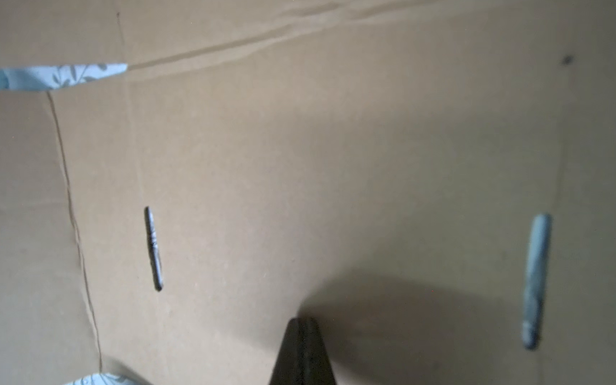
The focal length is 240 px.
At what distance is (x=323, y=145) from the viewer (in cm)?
8.4

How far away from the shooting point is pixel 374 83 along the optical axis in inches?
3.01

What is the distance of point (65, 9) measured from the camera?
0.368ft

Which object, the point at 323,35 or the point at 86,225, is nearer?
the point at 323,35

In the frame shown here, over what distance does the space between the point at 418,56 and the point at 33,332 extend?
227 millimetres

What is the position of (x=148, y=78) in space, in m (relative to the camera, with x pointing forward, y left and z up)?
(0.103, 0.069, 0.046)

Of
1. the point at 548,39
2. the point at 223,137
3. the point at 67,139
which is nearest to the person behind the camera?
the point at 548,39

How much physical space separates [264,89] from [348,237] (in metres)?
0.059

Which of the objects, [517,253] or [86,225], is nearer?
[517,253]

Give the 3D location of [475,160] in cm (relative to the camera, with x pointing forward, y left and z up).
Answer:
(7.1, -4.9, 0.9)

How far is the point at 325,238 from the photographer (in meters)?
0.089

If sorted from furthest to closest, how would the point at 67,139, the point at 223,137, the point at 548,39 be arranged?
the point at 67,139
the point at 223,137
the point at 548,39

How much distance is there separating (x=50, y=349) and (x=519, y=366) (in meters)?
0.226

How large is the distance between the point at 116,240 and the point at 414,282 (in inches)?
5.58

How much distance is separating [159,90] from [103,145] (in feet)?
0.146

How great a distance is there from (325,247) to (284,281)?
23 mm

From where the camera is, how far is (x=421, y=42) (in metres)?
0.071

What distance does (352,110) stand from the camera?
0.080 metres

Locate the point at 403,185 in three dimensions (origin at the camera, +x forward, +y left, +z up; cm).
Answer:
(7.8, -3.1, 0.2)

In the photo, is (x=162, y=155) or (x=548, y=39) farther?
(x=162, y=155)

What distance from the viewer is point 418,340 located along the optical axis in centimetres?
8.4

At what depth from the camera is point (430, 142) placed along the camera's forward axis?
0.074 m

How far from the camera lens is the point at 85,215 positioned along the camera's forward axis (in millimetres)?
129
